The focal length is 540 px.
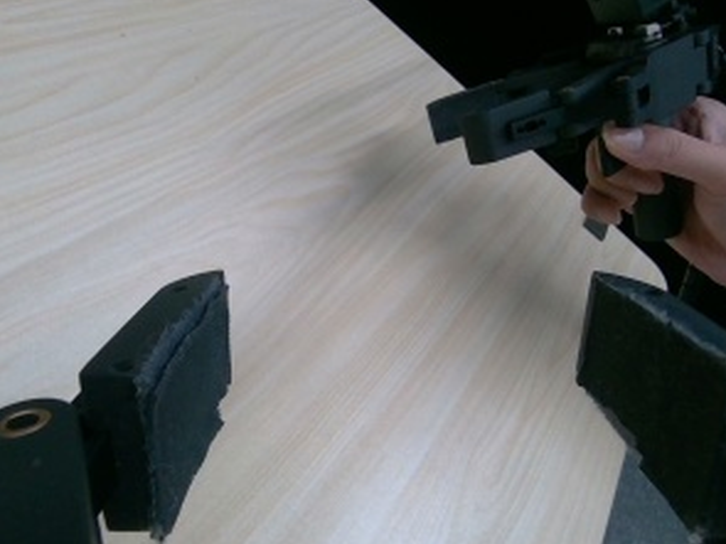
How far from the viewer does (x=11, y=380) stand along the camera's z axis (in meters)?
0.195

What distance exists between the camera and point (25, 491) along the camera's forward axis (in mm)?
51

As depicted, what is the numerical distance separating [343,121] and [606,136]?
0.186m

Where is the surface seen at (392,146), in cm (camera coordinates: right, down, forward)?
(2.1, -9.0, 38.6)

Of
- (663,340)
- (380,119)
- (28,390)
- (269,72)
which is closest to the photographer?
(663,340)

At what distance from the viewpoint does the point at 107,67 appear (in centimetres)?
30.0

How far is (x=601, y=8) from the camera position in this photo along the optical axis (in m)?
0.275

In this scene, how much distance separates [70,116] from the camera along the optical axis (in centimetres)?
27.1

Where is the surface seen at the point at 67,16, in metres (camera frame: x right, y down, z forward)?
(-0.172, -0.149, 0.308)

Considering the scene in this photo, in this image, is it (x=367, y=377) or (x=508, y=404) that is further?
(x=508, y=404)

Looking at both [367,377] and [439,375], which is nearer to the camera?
[367,377]

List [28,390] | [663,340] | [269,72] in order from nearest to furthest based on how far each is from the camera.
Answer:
[663,340], [28,390], [269,72]

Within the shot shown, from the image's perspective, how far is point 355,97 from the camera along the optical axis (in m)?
0.399

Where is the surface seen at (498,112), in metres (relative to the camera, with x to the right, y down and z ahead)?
(0.059, -0.070, 0.234)

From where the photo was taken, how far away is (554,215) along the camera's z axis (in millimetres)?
438

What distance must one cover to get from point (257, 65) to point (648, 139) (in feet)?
0.820

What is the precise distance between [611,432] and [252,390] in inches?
8.99

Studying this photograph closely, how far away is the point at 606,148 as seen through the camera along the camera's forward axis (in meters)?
0.257

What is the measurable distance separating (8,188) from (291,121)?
0.171 m

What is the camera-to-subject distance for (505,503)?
10.43 inches

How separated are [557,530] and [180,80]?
32.9 centimetres

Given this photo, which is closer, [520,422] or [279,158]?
[520,422]

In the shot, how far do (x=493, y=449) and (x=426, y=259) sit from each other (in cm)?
11.9
